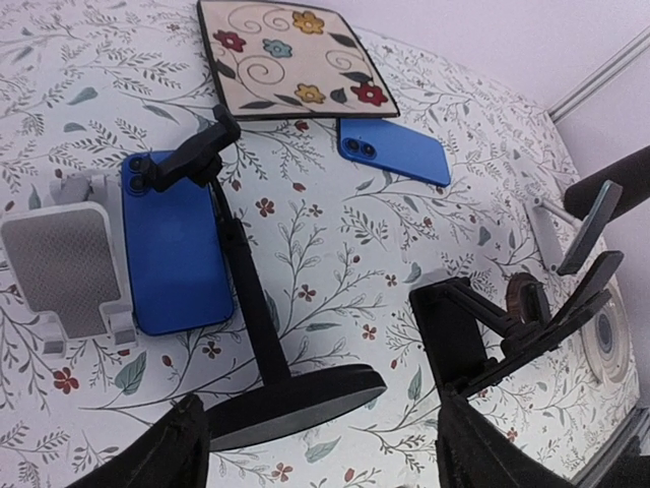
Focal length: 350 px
**Question:** Which is farther from the spot the photo was taken from, the point at [75, 353] or the point at [525, 446]?
A) the point at [525, 446] B) the point at [75, 353]
**Answer:** A

**Question:** What's the range from the camera to the point at [541, 352]?
A) 97mm B) 192mm
**Answer:** B

**Question:** the point at [47, 275] vs the point at [506, 150], which is further away
A) the point at [47, 275] B) the point at [506, 150]
**Answer:** B

**Question:** Which one's nearer, the point at [285, 468] or the point at [232, 36]?
A) the point at [232, 36] B) the point at [285, 468]
**Answer:** B

